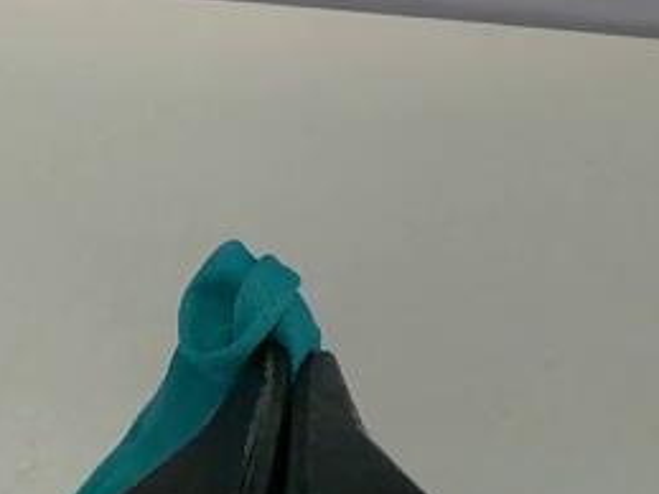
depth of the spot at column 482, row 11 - 614 millimetres.
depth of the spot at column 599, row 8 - 615 millimetres.
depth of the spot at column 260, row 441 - 105 millimetres.
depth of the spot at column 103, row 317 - 503 millimetres.
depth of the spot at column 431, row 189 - 567 millimetres.
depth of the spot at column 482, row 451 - 517 millimetres.
